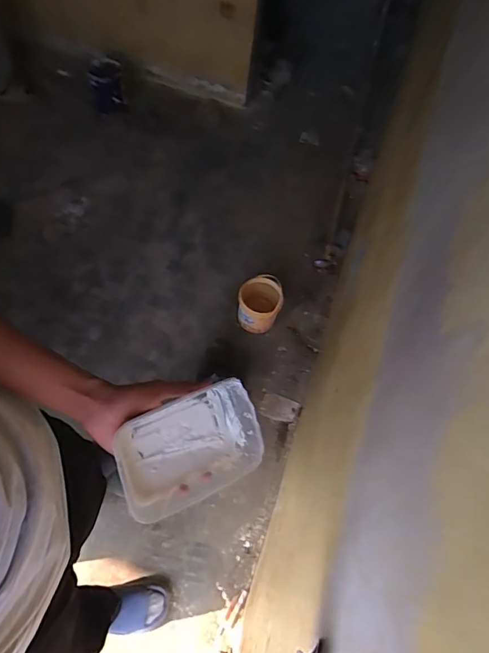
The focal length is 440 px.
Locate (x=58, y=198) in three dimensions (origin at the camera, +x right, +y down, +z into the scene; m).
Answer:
(-0.747, -0.514, 1.740)

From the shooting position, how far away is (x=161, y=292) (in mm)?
1698

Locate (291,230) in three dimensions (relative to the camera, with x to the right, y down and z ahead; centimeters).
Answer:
(20.3, -41.5, 190.3)

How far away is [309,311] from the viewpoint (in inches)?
65.84

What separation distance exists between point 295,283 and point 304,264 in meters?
0.109

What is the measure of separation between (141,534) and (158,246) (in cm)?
106.2

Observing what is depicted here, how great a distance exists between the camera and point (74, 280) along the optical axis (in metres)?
1.589

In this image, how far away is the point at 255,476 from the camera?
1.405 metres

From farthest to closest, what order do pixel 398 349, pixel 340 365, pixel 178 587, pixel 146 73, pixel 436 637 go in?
pixel 146 73 → pixel 178 587 → pixel 340 365 → pixel 398 349 → pixel 436 637

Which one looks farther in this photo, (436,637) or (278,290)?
(278,290)

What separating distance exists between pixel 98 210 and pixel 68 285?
36.4 centimetres

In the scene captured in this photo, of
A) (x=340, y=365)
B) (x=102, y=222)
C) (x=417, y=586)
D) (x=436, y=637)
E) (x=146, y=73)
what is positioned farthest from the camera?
(x=146, y=73)

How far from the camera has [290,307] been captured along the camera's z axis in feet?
5.500

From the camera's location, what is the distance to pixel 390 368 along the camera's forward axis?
69.7 centimetres

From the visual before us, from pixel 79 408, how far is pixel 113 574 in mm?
936

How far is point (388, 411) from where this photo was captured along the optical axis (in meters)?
0.630

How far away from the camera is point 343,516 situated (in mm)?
640

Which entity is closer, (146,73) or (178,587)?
(178,587)

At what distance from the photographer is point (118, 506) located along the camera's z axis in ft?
4.245

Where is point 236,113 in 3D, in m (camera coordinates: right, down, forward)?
(-0.037, -0.994, 2.053)

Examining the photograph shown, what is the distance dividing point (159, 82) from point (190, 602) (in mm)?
2082

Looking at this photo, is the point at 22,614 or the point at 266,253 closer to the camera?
the point at 22,614

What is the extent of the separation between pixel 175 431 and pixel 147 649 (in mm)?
979
